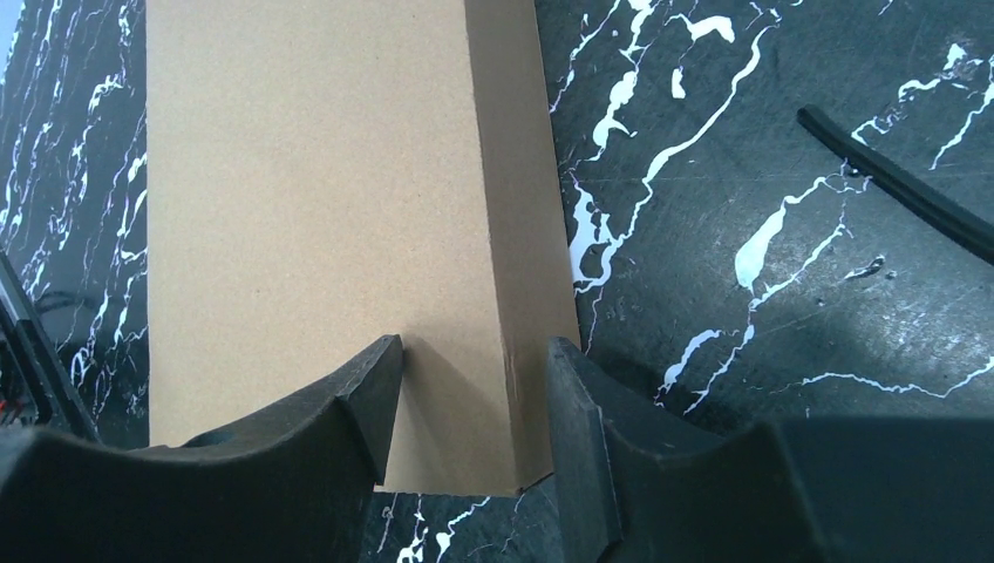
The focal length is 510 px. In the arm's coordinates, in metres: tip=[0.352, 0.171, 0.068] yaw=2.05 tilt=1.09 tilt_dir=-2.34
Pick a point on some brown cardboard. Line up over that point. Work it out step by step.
Brown cardboard: pixel (356, 208)
Going straight down, the gripper lands at: (471, 346)
Error right in the image ≈ -0.036 m
Error up in the image ≈ 0.045 m
Image right, in the arm's axes = (cos(yaw), sin(yaw)) = (cos(2.05), sin(2.05)) = (-0.461, 0.887)
Image up, in the arm's axes = (-sin(yaw), cos(yaw)) = (-0.887, -0.461)
Move = error right × image right + error up × image up = -0.036 × (-0.461, 0.887) + 0.045 × (-0.887, -0.461) = (-0.023, -0.053) m
New position = tip + move = (0.352, 0.171) + (-0.023, -0.053) = (0.329, 0.118) m
Length of the move = √((-0.023)² + (-0.053)²) = 0.058 m
Lined up already (within 0.02 m)? 0.058 ≥ 0.02, so no
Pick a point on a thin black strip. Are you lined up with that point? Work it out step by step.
Thin black strip: pixel (954, 222)
Going straight down, the gripper lands at: (471, 346)
Error right in the image ≈ 0.121 m
Error up in the image ≈ 0.032 m
Image right, in the arm's axes = (cos(yaw), sin(yaw)) = (cos(2.05), sin(2.05)) = (-0.461, 0.887)
Image up, in the arm's axes = (-sin(yaw), cos(yaw)) = (-0.887, -0.461)
Move = error right × image right + error up × image up = 0.121 × (-0.461, 0.887) + 0.032 × (-0.887, -0.461) = (-0.084, 0.093) m
New position = tip + move = (0.352, 0.171) + (-0.084, 0.093) = (0.268, 0.264) m
Length of the move = √((-0.084)² + 0.093²) = 0.125 m
Lined up (within 0.02 m)? 0.125 ≥ 0.02, so no
